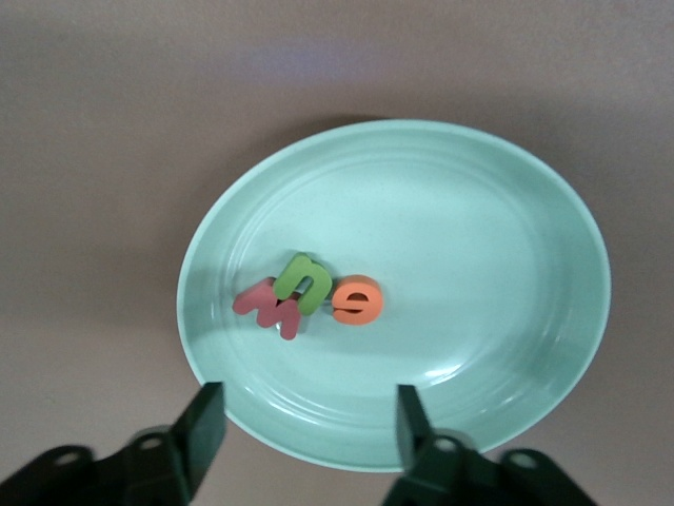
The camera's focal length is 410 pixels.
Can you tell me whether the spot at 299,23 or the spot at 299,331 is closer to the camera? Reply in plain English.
The nearer to the camera, of the spot at 299,23 and the spot at 299,331, is the spot at 299,23.
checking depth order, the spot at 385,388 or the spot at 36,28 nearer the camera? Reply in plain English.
Looking at the spot at 385,388 and the spot at 36,28, what sits nearer the lens is the spot at 36,28.
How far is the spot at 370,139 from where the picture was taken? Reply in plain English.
The spot at 370,139 appears at a camera distance of 0.159 metres.
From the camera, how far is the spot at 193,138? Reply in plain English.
Seen from the camera, the spot at 193,138 lies at a depth of 0.176 metres.
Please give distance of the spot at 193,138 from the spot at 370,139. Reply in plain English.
The vector from the spot at 193,138 to the spot at 370,139 has a length of 0.078 metres.
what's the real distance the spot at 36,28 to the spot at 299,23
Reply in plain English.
distance from the spot at 36,28 to the spot at 299,23 is roughly 0.102 metres
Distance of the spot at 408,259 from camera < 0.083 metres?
No.
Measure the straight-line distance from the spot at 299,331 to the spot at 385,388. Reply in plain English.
A string stretched from the spot at 299,331 to the spot at 385,388 would measure 0.065 metres.
